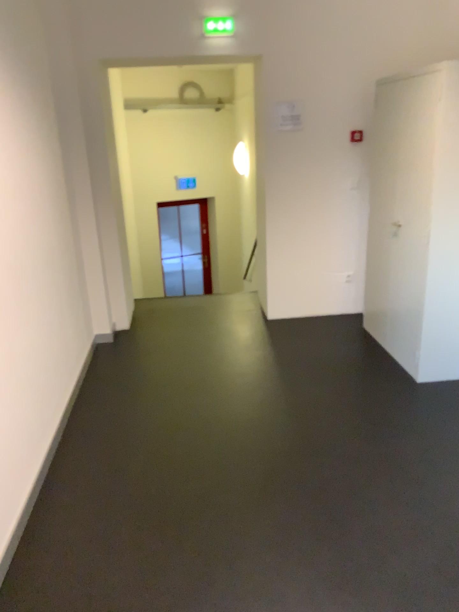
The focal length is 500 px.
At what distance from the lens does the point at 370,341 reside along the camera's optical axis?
153 inches

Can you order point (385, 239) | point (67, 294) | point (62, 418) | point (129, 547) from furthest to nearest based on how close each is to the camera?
point (385, 239), point (67, 294), point (62, 418), point (129, 547)

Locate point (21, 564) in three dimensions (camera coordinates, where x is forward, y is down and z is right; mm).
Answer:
(1966, 1042, -814)

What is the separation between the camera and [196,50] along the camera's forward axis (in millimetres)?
3736

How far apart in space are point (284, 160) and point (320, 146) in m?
0.31

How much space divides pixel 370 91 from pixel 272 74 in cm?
80

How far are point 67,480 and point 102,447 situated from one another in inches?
11.6

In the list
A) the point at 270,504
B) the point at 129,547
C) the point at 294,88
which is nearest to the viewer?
the point at 129,547

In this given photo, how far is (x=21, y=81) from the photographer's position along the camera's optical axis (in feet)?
8.32

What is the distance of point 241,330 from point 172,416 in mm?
1447

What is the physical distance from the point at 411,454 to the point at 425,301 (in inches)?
37.7

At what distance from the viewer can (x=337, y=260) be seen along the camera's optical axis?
14.4ft

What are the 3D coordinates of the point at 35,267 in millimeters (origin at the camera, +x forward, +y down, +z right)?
(2594, -164, -1000)

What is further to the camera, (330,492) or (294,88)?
(294,88)

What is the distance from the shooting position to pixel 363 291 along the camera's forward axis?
169 inches

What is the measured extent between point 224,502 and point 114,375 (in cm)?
152

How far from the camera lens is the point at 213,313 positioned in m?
4.75

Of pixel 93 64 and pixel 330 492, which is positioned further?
pixel 93 64

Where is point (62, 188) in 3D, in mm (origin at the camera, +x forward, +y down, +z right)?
(3328, -735, -1107)

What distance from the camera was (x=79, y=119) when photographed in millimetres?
3672

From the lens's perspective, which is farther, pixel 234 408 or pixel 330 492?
pixel 234 408

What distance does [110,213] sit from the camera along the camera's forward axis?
4.14 meters

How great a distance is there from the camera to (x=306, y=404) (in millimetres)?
3049
